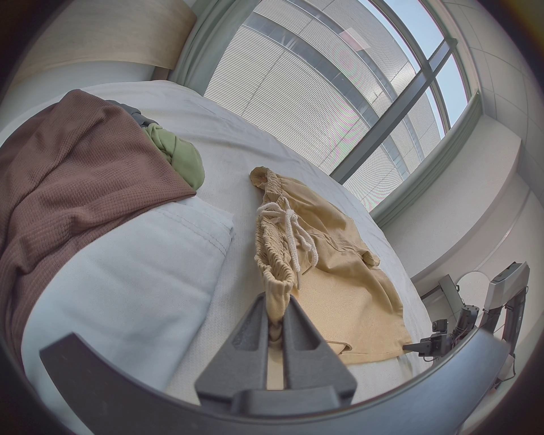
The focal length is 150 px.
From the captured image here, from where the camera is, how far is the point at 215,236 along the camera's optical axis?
13.8cm

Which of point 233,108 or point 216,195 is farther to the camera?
point 233,108

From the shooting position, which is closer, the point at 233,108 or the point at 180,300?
the point at 180,300

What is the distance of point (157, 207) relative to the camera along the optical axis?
108 millimetres

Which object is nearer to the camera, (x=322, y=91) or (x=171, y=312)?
(x=171, y=312)

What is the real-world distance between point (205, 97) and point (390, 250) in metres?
1.601

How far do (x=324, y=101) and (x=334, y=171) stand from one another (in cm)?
66.8

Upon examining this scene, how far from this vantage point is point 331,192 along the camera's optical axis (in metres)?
0.735

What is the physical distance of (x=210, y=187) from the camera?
0.217 m

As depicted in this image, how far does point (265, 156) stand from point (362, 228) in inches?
21.67

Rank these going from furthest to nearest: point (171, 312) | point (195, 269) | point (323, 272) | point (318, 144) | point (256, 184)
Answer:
1. point (318, 144)
2. point (256, 184)
3. point (323, 272)
4. point (195, 269)
5. point (171, 312)

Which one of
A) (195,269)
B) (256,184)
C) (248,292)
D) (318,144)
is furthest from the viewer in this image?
(318,144)

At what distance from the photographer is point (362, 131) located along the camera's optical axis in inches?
43.73

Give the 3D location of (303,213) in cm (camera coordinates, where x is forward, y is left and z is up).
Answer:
(24.8, -5.4, 0.8)

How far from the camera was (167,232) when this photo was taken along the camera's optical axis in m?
0.101

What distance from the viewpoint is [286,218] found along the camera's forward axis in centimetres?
15.3

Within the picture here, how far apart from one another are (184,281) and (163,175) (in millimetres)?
110

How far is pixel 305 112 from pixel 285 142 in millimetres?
296

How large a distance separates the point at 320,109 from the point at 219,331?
136.3 cm

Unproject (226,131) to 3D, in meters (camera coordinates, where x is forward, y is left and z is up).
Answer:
(0.423, 0.146, 0.281)

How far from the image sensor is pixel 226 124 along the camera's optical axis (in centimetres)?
48.4

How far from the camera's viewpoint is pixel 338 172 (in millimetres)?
1338

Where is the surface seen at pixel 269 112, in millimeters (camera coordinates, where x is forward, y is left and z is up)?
(956, 19, 798)
